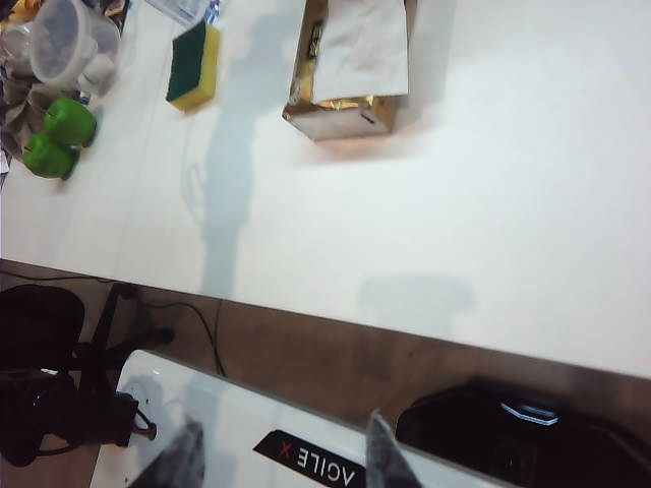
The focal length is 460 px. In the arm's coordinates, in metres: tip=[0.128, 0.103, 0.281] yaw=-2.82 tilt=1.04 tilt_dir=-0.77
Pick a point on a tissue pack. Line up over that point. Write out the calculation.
Tissue pack: pixel (360, 116)
Going straight down, the gripper lands at: (576, 411)
Offset right in the picture ≈ -0.130 m
Offset up in the picture ≈ 0.239 m
Picture right, in the arm's axes = (cos(yaw), sin(yaw)) = (cos(-2.82), sin(-2.82)) = (-0.949, -0.316)
Picture up, in the arm's axes = (-sin(yaw), cos(yaw)) = (0.316, -0.949)
Move = offset right × picture right + offset up × picture up = -0.130 × (-0.949, -0.316) + 0.239 × (0.316, -0.949) = (0.199, -0.186) m
Goal = tip + move = (0.128, 0.103) + (0.199, -0.186) = (0.327, -0.083) m
Distance to move = √(0.199² + (-0.186)²) = 0.272 m
Lined up already (within 0.02 m)? 0.272 ≥ 0.02, so no
